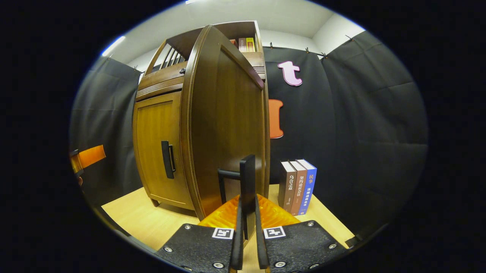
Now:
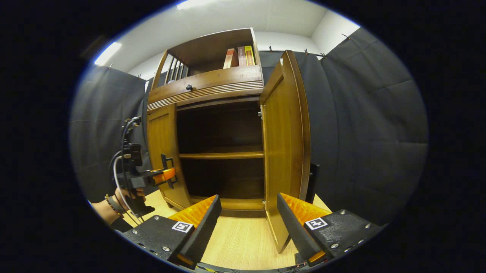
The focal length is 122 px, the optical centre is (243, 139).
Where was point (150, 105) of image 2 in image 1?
[140, 92]
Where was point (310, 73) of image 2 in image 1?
[310, 72]
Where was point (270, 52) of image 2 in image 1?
[271, 48]
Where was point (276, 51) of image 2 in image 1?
[276, 47]
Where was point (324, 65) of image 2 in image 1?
[325, 64]
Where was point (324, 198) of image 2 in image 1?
[323, 198]
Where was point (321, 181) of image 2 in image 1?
[317, 182]
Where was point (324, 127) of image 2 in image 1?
[322, 126]
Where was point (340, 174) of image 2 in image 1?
[337, 176]
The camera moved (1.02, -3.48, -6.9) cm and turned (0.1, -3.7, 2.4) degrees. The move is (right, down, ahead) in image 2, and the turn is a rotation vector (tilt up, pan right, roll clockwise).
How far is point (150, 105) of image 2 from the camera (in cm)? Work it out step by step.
In image 1: (140, 92)
Lens distortion: too large to triangulate
Estimated depth ≈ 48.0 cm
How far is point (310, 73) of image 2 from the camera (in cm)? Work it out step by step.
In image 1: (310, 72)
Lens distortion: too large to triangulate
Estimated depth ≈ 87.8 cm
